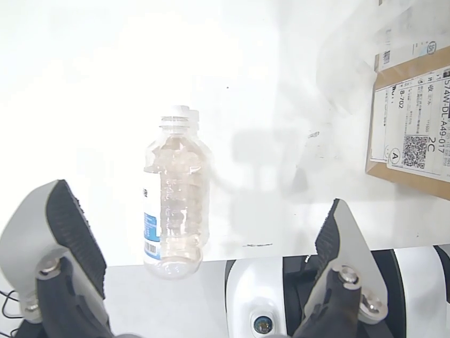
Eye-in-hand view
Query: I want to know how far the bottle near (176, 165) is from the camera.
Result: 27.5 cm
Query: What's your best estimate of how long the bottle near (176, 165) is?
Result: 19.0 cm
